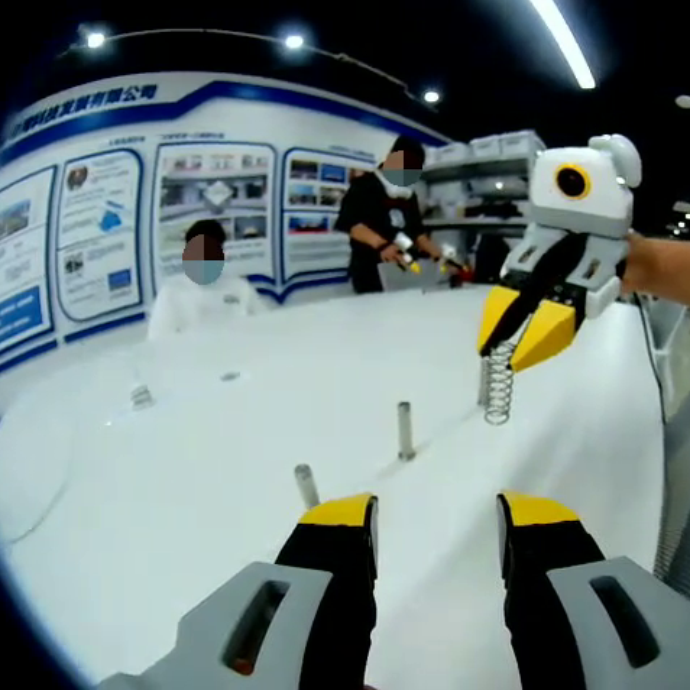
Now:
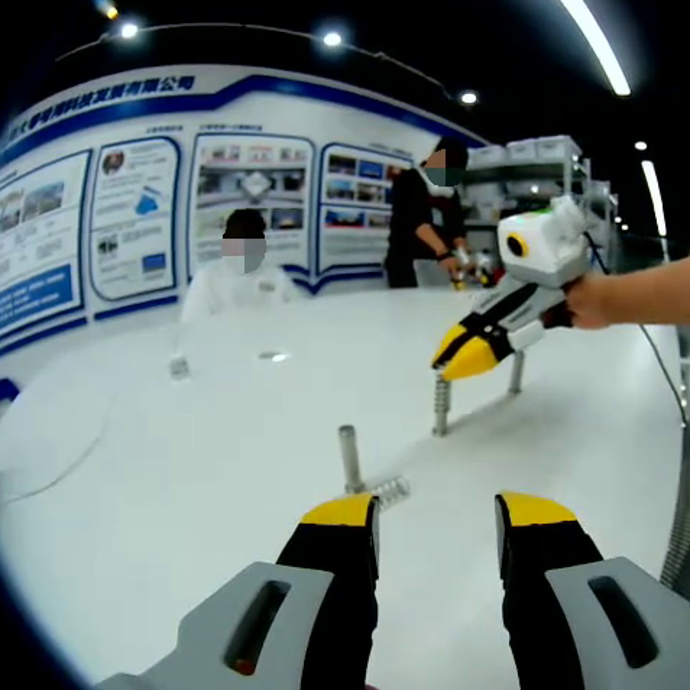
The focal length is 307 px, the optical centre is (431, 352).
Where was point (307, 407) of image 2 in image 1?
[268, 432]
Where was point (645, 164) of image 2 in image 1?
hidden
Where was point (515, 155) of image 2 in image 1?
[479, 152]
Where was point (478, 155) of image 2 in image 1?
[440, 154]
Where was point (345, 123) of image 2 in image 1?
[306, 127]
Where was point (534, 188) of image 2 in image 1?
[499, 185]
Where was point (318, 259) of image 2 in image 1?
[283, 267]
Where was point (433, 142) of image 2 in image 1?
[390, 143]
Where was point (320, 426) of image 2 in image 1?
[282, 453]
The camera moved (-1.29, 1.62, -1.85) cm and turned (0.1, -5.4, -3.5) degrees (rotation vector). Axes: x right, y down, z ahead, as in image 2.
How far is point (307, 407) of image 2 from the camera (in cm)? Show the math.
Same point in image 1: (268, 432)
Lens distortion: too large to triangulate
Estimated depth ≈ 33.7 cm
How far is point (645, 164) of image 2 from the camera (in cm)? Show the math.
Same point in image 1: hidden, so can't triangulate
Estimated depth ≈ 305.3 cm
